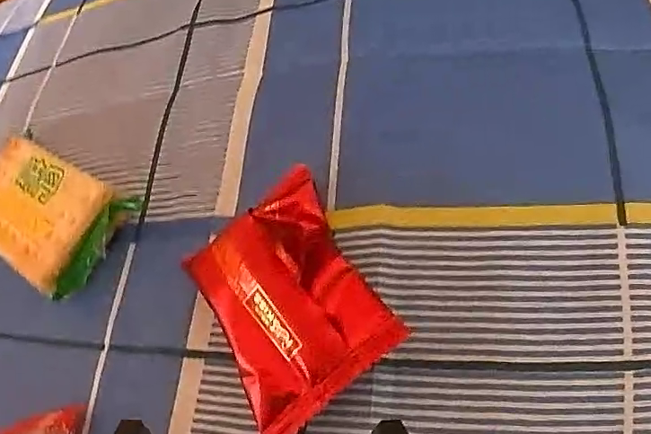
| estimated width of the red foil packet | 42 millimeters |
| depth reading for the red foil packet | 150 millimeters |
